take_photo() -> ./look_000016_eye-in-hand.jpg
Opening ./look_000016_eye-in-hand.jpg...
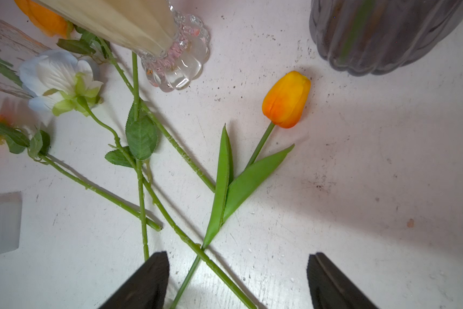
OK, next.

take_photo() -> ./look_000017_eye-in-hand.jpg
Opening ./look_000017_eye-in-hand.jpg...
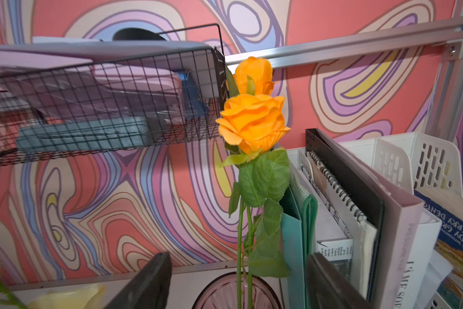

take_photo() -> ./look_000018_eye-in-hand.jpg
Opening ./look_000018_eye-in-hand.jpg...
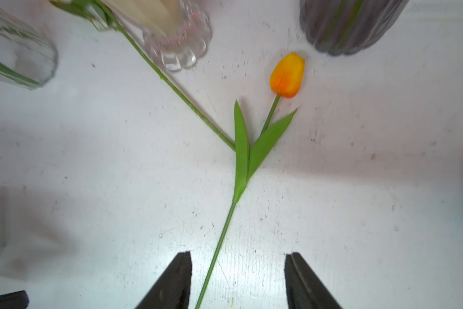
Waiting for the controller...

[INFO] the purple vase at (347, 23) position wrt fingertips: Right: 0.103 m; up: 0.120 m; forward: 0.155 m.
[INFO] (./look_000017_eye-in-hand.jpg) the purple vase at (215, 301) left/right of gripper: Left.
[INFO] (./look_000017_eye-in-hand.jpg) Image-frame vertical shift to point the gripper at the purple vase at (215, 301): Down.
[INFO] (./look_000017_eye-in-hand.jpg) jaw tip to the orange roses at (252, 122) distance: 0.113 m.
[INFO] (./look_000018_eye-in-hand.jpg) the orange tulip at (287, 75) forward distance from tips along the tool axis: 0.156 m.
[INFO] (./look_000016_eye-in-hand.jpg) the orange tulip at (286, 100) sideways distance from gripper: Right: 0.037 m.
